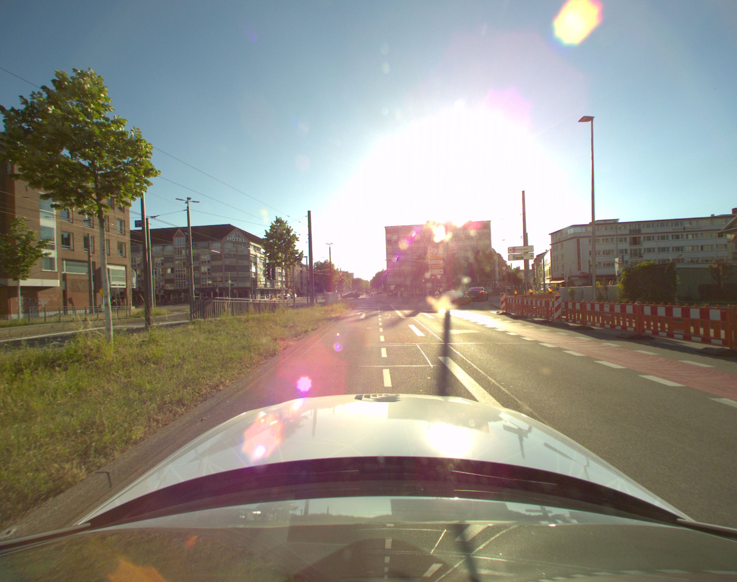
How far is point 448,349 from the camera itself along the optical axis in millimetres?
6981

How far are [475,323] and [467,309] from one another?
9568 millimetres

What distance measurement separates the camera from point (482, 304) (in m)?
26.4

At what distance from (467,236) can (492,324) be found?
69.0 meters

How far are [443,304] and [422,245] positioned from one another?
51957 millimetres

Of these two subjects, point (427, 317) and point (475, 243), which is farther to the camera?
point (475, 243)

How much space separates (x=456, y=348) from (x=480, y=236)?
75249 mm

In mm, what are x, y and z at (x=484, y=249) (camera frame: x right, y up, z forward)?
(27812, 9948, 69296)

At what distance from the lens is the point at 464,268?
69.1 metres

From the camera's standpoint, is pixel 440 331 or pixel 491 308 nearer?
pixel 440 331

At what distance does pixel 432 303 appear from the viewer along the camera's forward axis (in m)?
30.7

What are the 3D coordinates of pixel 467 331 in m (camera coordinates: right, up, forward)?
(3.42, -1.53, 10.05)

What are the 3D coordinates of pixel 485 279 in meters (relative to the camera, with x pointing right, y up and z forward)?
(30.48, 2.73, 75.43)

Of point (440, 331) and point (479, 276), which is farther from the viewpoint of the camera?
point (479, 276)

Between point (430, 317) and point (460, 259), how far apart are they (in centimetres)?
6554

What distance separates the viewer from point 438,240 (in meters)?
77.2

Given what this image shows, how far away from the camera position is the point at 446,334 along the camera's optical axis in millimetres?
9520

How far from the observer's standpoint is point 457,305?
1026 inches

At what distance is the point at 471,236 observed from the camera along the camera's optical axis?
3005 inches

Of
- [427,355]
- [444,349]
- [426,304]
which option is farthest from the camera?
[426,304]

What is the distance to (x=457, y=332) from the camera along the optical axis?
9.94 metres

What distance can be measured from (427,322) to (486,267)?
62339 mm

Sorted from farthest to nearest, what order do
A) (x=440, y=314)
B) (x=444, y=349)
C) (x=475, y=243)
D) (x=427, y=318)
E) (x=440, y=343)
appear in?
(x=475, y=243)
(x=440, y=314)
(x=427, y=318)
(x=440, y=343)
(x=444, y=349)
